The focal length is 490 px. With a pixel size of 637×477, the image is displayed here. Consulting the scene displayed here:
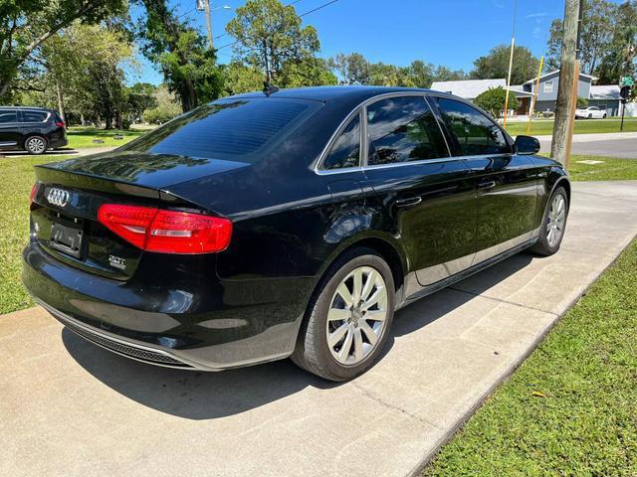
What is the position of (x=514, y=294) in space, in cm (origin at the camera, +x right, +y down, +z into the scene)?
(168, 48, 424)

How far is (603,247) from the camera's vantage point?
219 inches

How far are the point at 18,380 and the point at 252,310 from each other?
1.62m

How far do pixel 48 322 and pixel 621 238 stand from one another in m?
6.17

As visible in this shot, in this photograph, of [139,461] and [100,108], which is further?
[100,108]

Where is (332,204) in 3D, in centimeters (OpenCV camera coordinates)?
(8, -18, 260)

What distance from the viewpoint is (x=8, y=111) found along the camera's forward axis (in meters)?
16.3

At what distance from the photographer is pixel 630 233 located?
6191 mm

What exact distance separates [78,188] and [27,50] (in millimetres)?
22666

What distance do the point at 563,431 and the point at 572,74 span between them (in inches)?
343

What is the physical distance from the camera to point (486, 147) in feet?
13.6

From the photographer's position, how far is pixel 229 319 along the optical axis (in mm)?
2256

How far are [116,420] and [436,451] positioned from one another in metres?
1.60

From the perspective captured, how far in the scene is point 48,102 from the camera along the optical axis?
49.6 m

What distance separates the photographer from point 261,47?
5381 centimetres

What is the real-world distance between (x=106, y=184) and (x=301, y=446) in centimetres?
154

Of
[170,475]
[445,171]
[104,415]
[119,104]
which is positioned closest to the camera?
[170,475]

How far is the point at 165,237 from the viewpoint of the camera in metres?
2.15

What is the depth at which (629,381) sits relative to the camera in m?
2.85

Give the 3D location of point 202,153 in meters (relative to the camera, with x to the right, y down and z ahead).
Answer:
(-0.64, -0.47, 2.74)

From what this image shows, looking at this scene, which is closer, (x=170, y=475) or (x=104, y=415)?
(x=170, y=475)

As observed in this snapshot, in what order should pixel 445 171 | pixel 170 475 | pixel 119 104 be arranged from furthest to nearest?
pixel 119 104
pixel 445 171
pixel 170 475
